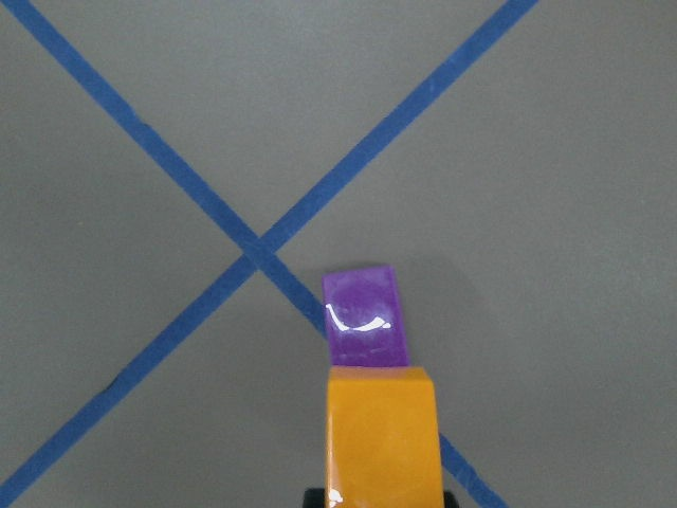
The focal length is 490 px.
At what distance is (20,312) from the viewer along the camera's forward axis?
0.760ft

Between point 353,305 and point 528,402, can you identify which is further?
point 528,402

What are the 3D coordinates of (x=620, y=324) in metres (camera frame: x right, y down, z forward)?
(0.126, 0.032, 0.220)

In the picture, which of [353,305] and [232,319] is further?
[232,319]

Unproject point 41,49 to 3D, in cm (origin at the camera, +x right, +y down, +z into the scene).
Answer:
(-14.0, -9.6, 22.9)

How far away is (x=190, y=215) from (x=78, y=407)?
0.347ft

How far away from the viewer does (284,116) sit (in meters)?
0.225

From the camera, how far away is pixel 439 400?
8.82 inches

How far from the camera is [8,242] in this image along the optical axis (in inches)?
9.11

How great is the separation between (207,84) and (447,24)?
0.113 meters

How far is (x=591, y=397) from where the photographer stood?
0.221 meters

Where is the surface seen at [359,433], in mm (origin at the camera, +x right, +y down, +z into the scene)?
(6, 53, 142)

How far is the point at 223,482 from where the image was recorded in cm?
22.9

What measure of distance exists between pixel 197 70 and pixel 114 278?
105 mm

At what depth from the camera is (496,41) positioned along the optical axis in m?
0.221

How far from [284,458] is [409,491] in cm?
10.7

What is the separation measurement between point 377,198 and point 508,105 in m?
0.072

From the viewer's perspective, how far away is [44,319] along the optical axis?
0.758ft

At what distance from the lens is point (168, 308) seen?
229 millimetres

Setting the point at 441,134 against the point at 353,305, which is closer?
the point at 353,305

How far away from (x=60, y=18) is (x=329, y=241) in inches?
6.47
